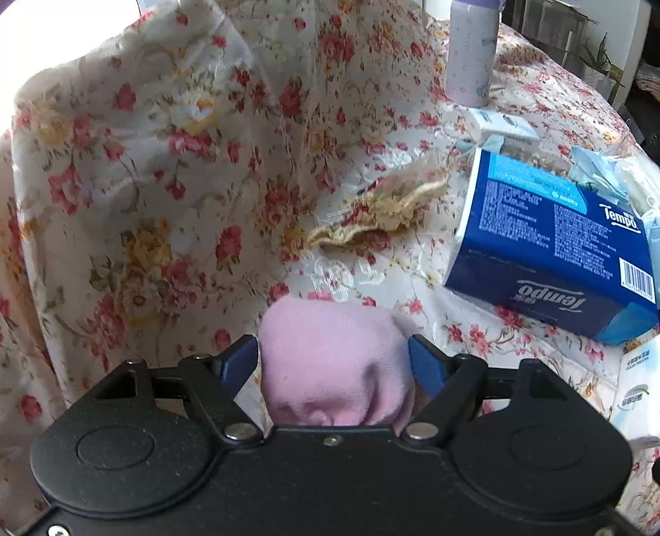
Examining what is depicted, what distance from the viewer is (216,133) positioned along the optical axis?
5.89 inches

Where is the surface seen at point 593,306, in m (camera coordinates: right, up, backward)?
(0.156, -0.023, -0.134)

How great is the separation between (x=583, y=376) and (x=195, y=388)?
0.223m

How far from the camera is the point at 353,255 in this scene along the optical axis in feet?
0.701

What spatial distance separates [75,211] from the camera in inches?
3.94

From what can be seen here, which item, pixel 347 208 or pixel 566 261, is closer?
pixel 566 261

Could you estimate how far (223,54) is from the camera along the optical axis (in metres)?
0.146

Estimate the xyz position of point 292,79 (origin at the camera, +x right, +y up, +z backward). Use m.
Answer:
(-0.028, 0.132, -0.187)

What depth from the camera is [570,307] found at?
0.481 feet

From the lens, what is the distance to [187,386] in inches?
2.99

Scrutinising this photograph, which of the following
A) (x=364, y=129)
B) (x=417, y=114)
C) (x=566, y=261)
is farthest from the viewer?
(x=417, y=114)

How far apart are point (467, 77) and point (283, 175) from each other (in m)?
0.279

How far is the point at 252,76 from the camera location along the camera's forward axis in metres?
0.161

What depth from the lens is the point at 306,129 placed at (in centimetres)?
21.3

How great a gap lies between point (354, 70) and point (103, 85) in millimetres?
222

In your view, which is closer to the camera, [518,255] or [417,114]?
[518,255]

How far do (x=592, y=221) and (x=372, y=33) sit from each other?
284 mm

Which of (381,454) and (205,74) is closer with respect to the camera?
(381,454)

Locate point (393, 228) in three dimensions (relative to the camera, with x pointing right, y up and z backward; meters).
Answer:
(0.042, 0.027, -0.206)

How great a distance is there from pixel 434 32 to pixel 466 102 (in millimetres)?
172

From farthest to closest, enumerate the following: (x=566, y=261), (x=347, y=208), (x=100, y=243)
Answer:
(x=347, y=208), (x=566, y=261), (x=100, y=243)

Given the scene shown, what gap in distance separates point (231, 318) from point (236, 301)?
0.037ft

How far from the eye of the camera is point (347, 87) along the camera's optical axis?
9.79 inches
